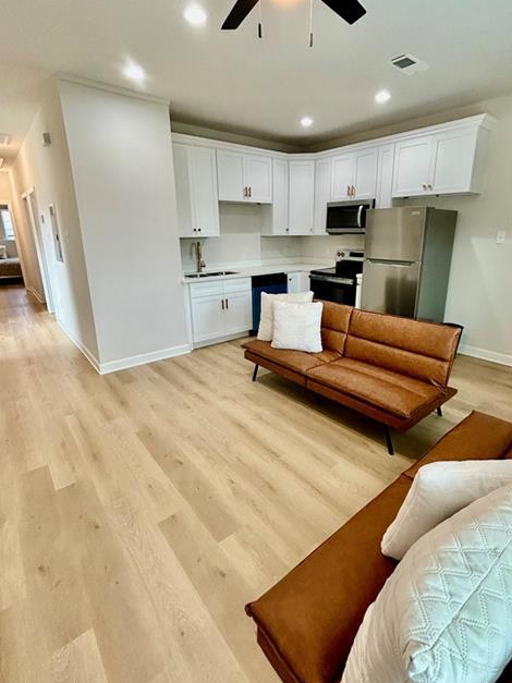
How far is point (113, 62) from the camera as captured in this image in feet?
8.60

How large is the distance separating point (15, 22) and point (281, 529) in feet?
11.4

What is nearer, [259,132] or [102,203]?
[102,203]

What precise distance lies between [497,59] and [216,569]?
4004 mm

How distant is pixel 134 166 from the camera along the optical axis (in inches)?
133

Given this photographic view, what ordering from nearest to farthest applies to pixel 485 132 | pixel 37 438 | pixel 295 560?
1. pixel 295 560
2. pixel 37 438
3. pixel 485 132

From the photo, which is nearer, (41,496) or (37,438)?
(41,496)

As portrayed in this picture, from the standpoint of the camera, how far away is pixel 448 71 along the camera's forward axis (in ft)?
8.55

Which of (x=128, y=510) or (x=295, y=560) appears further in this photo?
(x=128, y=510)

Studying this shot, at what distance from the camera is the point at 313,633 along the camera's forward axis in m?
0.95

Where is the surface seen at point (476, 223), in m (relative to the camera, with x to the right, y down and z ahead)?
(2.53, -1.35, 3.55)

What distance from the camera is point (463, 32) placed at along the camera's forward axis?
2.07m

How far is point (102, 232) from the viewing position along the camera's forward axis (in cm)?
334

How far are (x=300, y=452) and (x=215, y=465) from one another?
0.58 m

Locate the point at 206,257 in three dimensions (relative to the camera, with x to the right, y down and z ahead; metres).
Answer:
(-0.69, -1.21, 4.73)

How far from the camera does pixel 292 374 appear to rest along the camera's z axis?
277 centimetres

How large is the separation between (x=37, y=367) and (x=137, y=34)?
3313 millimetres

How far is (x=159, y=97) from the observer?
3.30 metres

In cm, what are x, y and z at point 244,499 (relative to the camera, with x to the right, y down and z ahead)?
(-6, 90, 198)

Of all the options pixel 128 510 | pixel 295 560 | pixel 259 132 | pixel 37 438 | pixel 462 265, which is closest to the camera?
pixel 295 560

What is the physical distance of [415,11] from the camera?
189cm

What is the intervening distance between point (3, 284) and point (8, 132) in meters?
6.22

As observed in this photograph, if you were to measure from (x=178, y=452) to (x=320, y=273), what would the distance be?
10.5 feet
